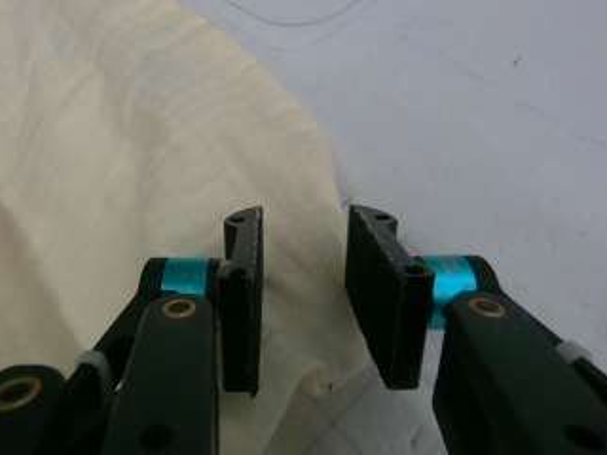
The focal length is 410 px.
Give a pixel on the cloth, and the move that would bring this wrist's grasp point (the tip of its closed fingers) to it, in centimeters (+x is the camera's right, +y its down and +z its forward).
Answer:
[52,143], offset (-9.0, -3.8, 3.0)

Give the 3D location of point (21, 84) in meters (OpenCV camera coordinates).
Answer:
(-0.116, -0.059, 0.159)

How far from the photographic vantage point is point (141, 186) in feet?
0.403

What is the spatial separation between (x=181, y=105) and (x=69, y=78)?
0.061 meters

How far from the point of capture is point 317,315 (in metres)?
0.096

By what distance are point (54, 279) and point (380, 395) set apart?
0.097m

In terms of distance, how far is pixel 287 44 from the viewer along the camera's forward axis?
151 mm

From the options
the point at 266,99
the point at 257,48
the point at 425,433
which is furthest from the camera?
the point at 257,48

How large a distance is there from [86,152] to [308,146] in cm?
8.0

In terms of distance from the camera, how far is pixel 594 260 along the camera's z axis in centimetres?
11.3

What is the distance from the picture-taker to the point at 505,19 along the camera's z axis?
145 millimetres

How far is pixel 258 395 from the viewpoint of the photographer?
0.089 meters

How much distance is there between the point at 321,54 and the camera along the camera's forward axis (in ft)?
0.486

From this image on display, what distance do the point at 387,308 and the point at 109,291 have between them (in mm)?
76

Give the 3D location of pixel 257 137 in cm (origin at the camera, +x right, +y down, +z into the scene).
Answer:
(-1.4, -2.7, 12.4)

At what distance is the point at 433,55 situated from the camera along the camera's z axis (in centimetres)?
14.3

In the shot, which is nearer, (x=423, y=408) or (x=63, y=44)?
(x=423, y=408)

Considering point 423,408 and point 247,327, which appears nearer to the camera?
point 247,327
